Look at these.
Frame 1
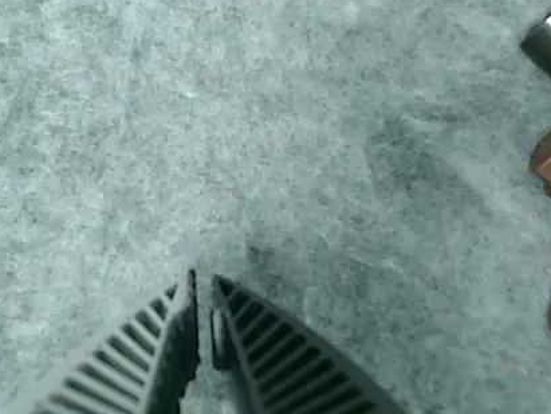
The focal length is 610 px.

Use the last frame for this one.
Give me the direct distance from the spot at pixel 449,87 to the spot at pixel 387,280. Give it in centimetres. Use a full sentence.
The segment joining the spot at pixel 449,87 and the spot at pixel 387,280 has a length of 6 centimetres.
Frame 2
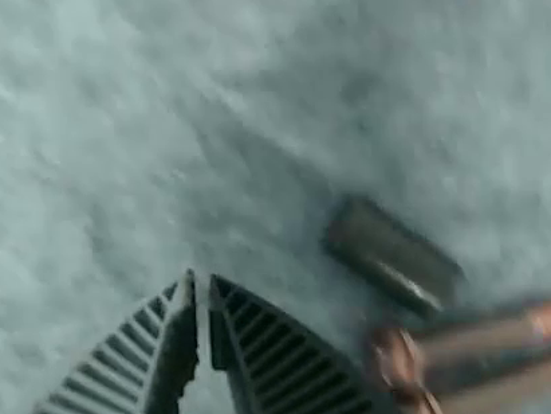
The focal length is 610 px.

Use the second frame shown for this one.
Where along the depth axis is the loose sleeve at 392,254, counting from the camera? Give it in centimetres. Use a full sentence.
Measured from the camera, the loose sleeve at 392,254 is 16 centimetres away.
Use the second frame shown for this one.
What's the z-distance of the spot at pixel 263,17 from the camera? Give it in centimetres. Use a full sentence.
The spot at pixel 263,17 appears at a camera distance of 16 centimetres.
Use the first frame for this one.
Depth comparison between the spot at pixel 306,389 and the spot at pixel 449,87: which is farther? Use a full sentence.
In terms of distance to the camera, between the spot at pixel 306,389 and the spot at pixel 449,87 the larger belongs to the spot at pixel 449,87.
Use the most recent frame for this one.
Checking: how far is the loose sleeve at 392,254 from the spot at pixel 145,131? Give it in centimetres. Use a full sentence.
The vector from the loose sleeve at 392,254 to the spot at pixel 145,131 has a length of 7 centimetres.
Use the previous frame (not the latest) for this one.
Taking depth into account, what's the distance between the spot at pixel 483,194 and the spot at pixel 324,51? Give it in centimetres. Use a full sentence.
The distance from the spot at pixel 483,194 to the spot at pixel 324,51 is 6 centimetres.
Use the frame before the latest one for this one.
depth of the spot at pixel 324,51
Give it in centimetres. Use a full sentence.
The z-distance from the camera to the spot at pixel 324,51 is 17 centimetres.
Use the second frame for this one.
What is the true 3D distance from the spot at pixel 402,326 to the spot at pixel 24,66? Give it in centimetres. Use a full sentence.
The distance separating the spot at pixel 402,326 and the spot at pixel 24,66 is roughly 12 centimetres.
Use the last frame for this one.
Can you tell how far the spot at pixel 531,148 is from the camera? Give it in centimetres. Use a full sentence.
The spot at pixel 531,148 sits 17 centimetres from the camera.
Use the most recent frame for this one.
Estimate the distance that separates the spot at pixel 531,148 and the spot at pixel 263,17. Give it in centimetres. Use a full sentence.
As the crow flies, the spot at pixel 531,148 to the spot at pixel 263,17 is 8 centimetres.
